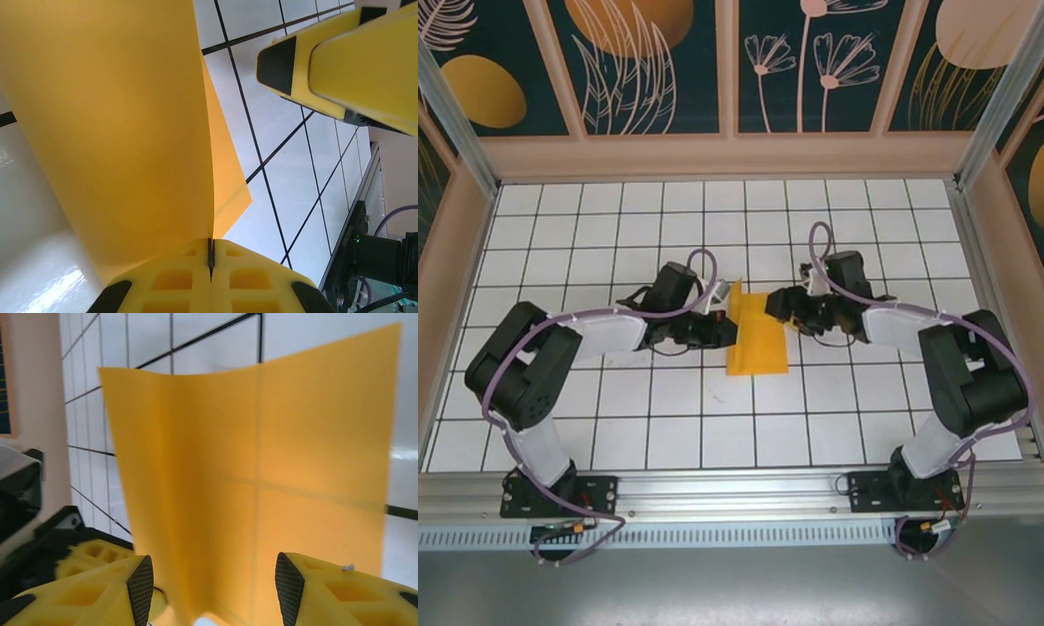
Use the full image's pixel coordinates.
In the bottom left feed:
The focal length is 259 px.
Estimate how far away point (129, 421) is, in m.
0.132
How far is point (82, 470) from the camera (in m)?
0.529
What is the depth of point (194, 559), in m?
0.202
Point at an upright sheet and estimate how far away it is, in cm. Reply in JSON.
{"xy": [261, 470], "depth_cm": 15.4}
